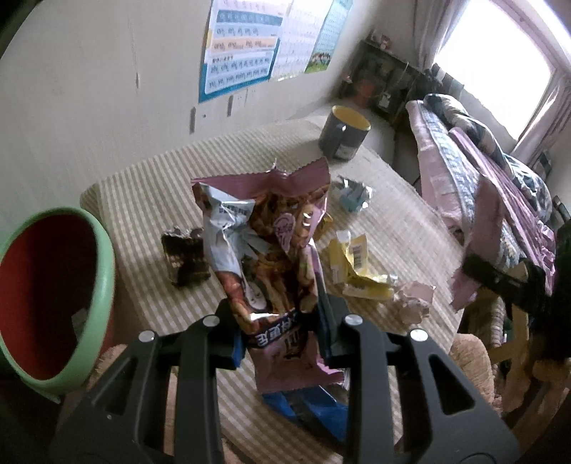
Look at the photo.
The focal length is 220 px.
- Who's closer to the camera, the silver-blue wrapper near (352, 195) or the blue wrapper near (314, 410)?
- The blue wrapper
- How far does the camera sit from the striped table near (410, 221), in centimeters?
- 37.4 centimetres
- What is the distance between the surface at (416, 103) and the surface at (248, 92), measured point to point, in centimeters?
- 151.0 centimetres
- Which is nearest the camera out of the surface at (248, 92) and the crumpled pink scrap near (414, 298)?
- The crumpled pink scrap near (414, 298)
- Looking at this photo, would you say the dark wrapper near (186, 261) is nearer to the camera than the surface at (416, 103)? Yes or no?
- Yes
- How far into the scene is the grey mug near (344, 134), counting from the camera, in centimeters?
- 36.7 centimetres
